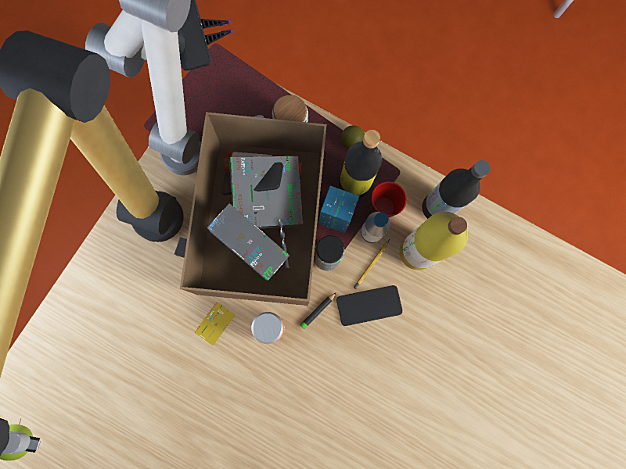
[INFO] closer one (the spot at pixel column 3, row 130, the bottle at column 455, row 190): the bottle at column 455, row 190
[INFO] spatial distance the bottle at column 455, row 190 to the spot at pixel column 229, row 319: 579 millimeters
[INFO] the cup at column 389, row 198 camera depth: 1195 millimeters
[INFO] closer: the marker at column 317, row 311 or the spot at pixel column 532, row 112: the marker at column 317, row 311
[INFO] depth of the spot at pixel column 250, row 138: 1165 millimeters
